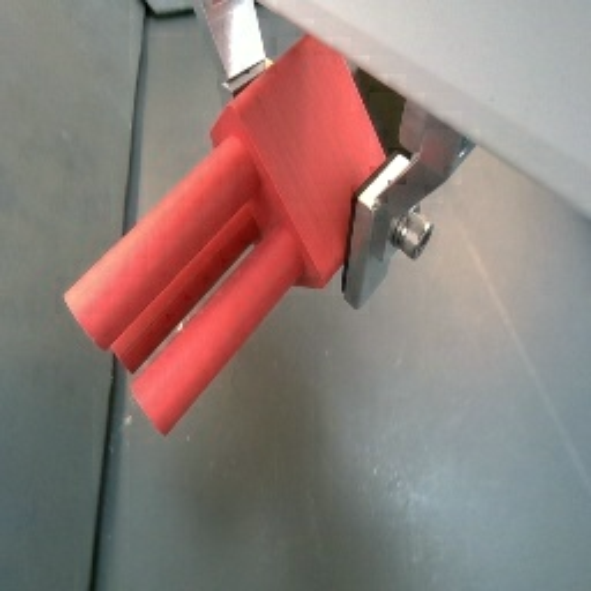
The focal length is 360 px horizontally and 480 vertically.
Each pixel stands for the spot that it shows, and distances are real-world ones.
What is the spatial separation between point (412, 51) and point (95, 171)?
26.6cm

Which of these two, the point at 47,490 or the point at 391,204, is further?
the point at 47,490

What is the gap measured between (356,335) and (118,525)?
15.4 cm

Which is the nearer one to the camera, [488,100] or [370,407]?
[488,100]

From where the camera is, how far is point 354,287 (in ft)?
0.454

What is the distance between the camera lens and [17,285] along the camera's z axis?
0.196m

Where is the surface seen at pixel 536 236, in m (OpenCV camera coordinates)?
(0.181, -0.032, 0.261)

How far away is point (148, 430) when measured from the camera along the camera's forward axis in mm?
206

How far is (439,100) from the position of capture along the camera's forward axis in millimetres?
67

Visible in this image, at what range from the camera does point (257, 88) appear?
0.116 meters

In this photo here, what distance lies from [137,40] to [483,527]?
0.457 metres

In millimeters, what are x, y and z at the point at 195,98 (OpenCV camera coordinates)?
(-94, -148, 358)

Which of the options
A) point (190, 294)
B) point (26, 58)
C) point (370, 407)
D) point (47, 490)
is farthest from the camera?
point (26, 58)

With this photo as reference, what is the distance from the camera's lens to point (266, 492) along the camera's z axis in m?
0.188

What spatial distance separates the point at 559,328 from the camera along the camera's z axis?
0.226 meters

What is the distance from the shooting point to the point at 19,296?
0.195 metres

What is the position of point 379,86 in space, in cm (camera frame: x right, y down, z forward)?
(7.7, -13.2, 30.3)

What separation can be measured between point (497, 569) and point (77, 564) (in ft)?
0.647

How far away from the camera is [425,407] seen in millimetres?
206

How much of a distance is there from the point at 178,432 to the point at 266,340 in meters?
0.066

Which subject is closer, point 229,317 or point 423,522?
point 229,317

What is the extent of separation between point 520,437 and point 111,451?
0.745ft

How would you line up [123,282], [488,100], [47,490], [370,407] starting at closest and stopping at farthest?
[488,100], [123,282], [47,490], [370,407]
